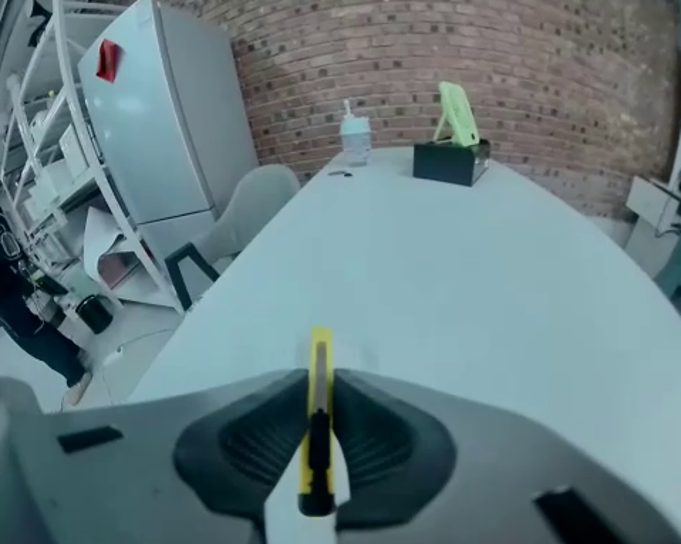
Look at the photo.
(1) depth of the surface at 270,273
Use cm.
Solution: 25.6 cm
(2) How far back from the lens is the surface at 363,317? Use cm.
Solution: 19.3 cm
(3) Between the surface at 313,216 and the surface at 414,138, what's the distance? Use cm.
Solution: 96.8 cm
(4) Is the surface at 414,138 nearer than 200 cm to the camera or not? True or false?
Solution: true
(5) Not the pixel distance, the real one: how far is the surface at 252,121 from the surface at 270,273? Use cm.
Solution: 119.9 cm
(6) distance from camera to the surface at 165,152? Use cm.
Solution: 56.7 cm
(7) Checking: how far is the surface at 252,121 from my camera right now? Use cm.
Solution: 99.7 cm
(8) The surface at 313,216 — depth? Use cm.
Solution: 37.4 cm
